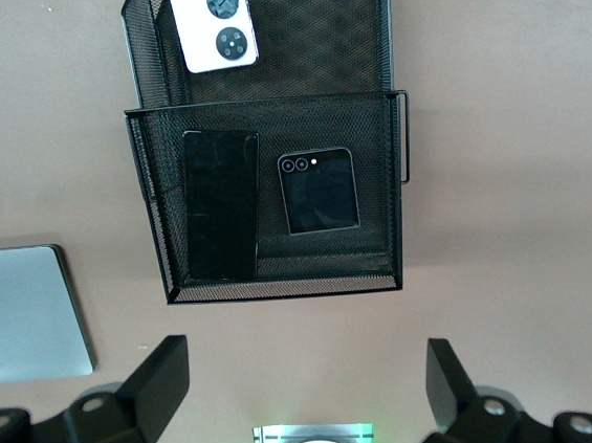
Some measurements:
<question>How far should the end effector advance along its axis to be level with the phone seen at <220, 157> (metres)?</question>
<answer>0.253 m in the pointing direction.</answer>
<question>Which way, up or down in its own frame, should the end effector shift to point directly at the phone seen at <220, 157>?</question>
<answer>Move up.</answer>
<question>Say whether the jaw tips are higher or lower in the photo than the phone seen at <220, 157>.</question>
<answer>In the photo, the jaw tips appear lower than the phone seen at <220, 157>.</answer>
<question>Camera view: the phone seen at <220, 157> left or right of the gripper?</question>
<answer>It's left for the phone seen at <220, 157>.</answer>
